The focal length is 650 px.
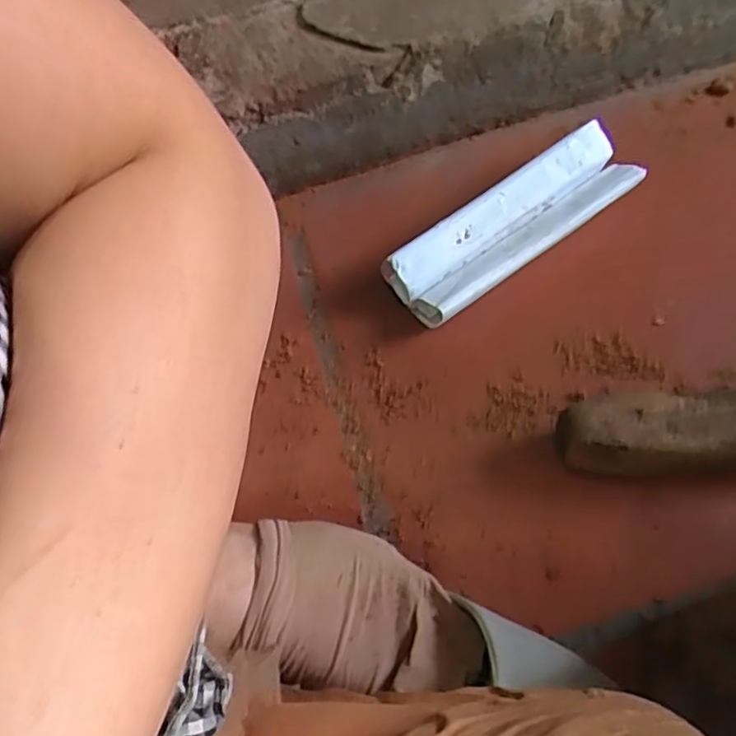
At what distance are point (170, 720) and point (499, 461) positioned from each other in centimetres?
29.7

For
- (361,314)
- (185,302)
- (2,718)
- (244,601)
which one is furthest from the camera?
(361,314)

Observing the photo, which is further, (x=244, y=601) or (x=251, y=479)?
(x=251, y=479)

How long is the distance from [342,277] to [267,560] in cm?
24.4

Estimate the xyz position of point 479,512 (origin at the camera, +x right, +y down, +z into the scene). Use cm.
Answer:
(7.3, 9.4, 42.4)

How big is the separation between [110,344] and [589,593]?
1.170 feet

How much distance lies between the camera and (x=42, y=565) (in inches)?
5.15

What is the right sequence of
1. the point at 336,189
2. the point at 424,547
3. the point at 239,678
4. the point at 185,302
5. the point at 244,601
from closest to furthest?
1. the point at 185,302
2. the point at 239,678
3. the point at 244,601
4. the point at 424,547
5. the point at 336,189

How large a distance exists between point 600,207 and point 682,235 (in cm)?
9.3

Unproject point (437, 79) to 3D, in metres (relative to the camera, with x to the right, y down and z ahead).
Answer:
(0.058, -0.242, 0.543)

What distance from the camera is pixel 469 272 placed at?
0.491 m

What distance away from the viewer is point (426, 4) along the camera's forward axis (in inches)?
21.09

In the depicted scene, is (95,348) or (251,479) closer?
(95,348)

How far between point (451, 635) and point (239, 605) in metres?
0.116

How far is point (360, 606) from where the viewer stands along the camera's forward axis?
354 mm

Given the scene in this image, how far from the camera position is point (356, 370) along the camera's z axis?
48.2cm

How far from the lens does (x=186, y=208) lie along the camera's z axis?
16.2 centimetres

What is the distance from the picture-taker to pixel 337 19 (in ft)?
1.737

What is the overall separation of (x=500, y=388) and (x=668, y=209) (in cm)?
24.3

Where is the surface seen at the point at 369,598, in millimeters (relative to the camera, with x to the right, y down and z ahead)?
(1, 127, 357)

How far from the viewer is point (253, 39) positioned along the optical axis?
532 mm

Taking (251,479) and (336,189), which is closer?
(251,479)

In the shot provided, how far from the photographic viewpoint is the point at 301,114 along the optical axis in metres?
0.512
